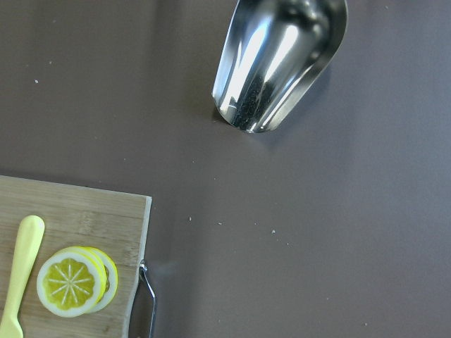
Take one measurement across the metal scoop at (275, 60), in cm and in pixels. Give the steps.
Real span ≈ 9.0 cm
Opposite edges: (224, 45), (321, 73)
Apparent span = √((321 - 224)² + (73 - 45)²) = 101 px
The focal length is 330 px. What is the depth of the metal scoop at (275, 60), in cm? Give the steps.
Depth = focal length · real span / apparent span = 330 · 9.0 / 101 = 29.4 cm
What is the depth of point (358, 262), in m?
0.31
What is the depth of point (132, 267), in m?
0.30
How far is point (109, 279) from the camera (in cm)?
29.4
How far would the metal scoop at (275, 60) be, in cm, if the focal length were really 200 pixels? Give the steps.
Depth = focal length · real span / apparent span = 200 · 9.0 / 101 = 17.8 cm
